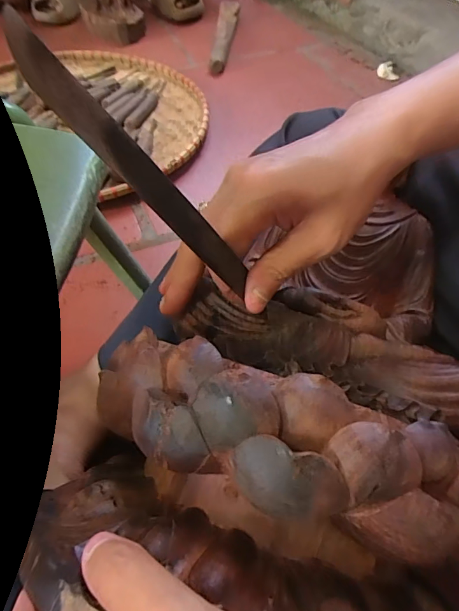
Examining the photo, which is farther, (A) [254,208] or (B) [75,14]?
(B) [75,14]

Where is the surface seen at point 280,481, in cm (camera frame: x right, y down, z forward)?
(1.9, 6.5, 15.5)

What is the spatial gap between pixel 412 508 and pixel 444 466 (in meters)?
0.024

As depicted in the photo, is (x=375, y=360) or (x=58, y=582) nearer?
(x=58, y=582)

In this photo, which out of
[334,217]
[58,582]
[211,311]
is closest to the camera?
[58,582]

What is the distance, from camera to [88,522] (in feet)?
0.623

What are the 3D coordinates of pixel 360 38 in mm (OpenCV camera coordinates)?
(304, -620, 970)

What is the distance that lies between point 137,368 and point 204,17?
1.102 metres

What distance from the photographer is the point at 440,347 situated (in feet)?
1.108

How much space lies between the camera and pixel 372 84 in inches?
34.64

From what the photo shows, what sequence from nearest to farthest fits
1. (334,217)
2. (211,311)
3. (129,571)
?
(129,571), (334,217), (211,311)

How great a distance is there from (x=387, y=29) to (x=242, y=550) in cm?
108.2

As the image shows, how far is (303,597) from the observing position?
0.172 meters

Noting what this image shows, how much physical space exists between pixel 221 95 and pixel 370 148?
69.3 cm

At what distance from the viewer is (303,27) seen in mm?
1038

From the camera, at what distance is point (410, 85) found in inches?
9.05

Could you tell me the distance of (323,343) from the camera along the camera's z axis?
25.5 centimetres

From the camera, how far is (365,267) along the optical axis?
31.0cm

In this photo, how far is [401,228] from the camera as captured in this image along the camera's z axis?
31.1 cm

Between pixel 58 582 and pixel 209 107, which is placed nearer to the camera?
pixel 58 582

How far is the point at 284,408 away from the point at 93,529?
10.2 cm

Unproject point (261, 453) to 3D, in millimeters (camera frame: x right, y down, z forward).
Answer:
(12, 56, 160)

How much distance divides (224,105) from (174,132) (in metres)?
0.129
